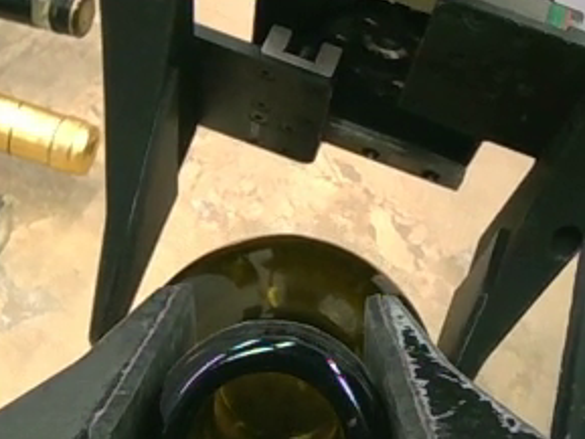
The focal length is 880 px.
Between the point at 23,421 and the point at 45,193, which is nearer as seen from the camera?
the point at 23,421

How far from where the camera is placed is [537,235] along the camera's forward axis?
0.22 meters

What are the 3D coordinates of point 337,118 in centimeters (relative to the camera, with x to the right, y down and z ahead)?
(1.3, -3.0, 25.6)

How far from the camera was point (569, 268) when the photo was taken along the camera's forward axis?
498 millimetres

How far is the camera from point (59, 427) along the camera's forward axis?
0.275ft

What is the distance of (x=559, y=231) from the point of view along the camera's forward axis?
8.53 inches

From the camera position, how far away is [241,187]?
503 mm

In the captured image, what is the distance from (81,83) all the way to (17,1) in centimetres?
7.0

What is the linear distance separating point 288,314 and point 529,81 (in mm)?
101

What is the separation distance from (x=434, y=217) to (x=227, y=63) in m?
0.30

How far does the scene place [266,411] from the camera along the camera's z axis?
0.10 metres

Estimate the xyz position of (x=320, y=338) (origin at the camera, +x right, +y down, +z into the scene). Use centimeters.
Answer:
(0.4, 1.4, 10.6)

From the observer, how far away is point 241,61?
233 millimetres

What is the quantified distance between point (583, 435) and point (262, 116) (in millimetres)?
251

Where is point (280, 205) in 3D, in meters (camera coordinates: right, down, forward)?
(-0.006, -0.009, 0.496)

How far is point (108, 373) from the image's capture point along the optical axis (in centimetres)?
10.4

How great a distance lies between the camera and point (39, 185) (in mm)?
478

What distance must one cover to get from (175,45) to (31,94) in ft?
1.15

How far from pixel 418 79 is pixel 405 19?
1.6 centimetres
